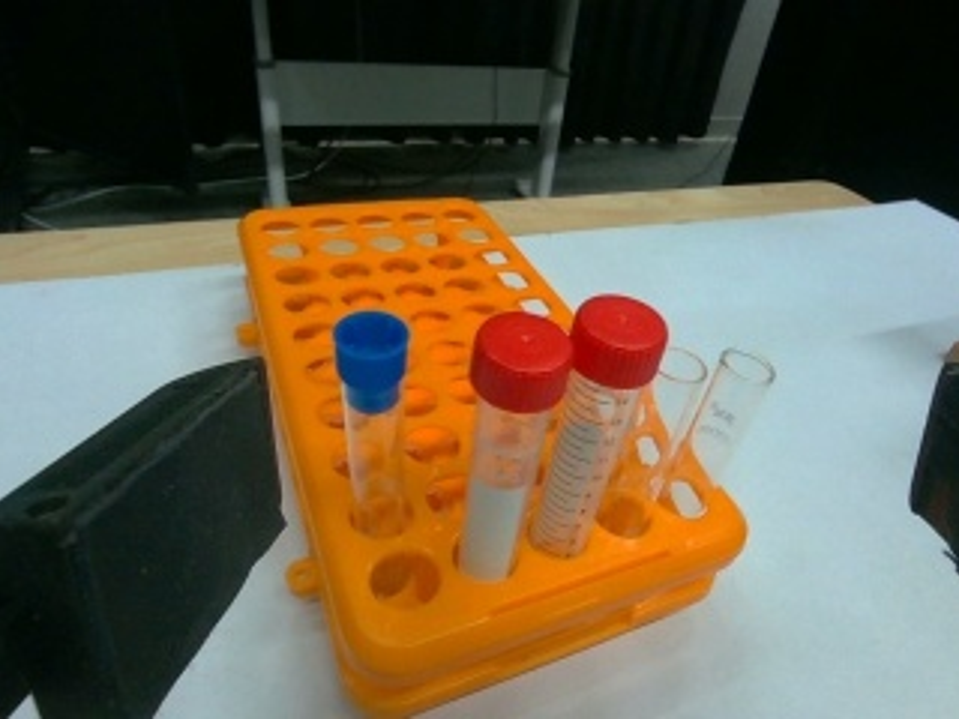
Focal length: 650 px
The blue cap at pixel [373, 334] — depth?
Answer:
I'd say 14.2 cm.
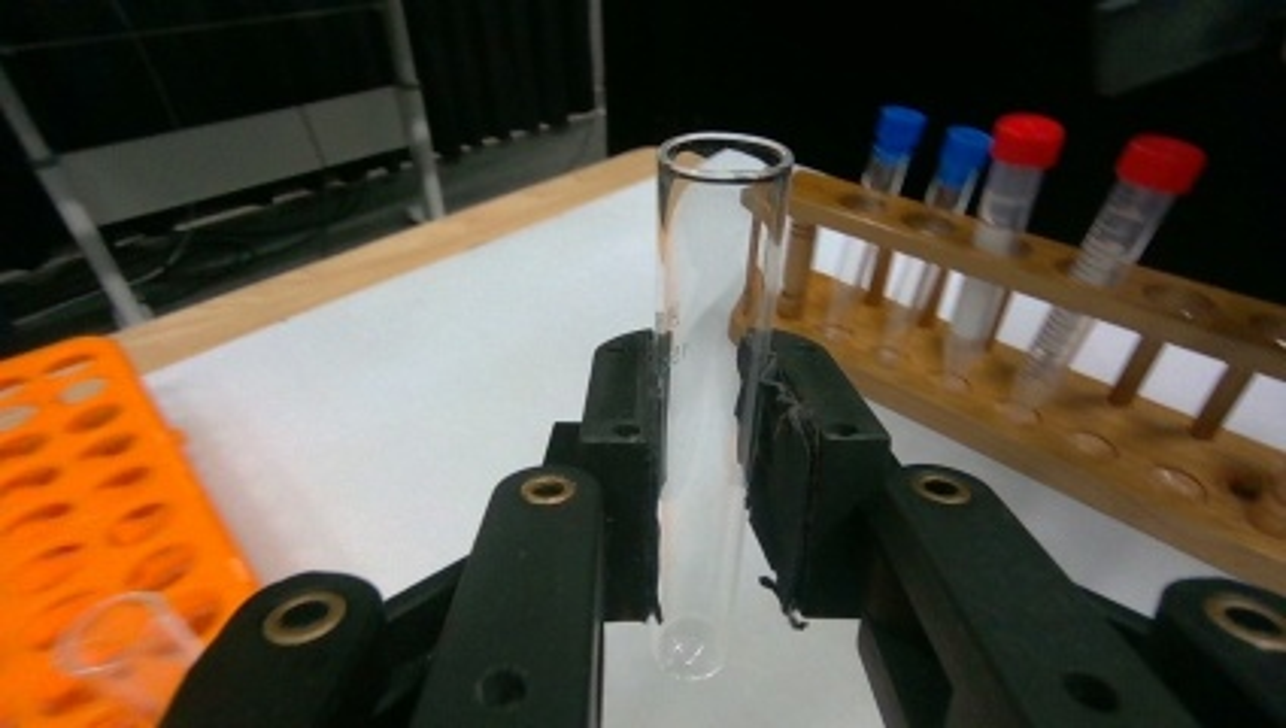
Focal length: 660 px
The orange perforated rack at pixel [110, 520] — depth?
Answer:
I'd say 20.0 cm.
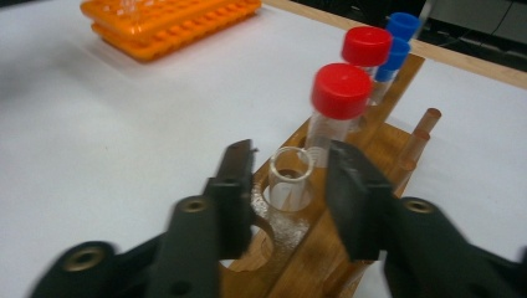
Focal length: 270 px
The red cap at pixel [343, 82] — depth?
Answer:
I'd say 9.4 cm.
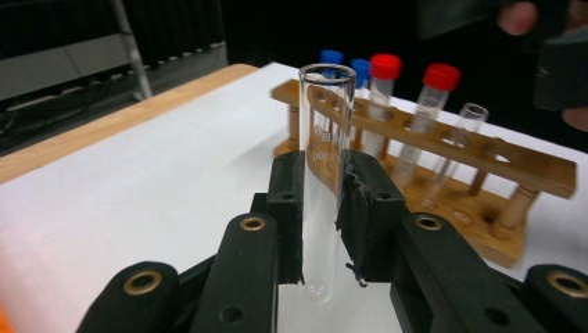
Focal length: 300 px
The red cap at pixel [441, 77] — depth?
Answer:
I'd say 20.4 cm.
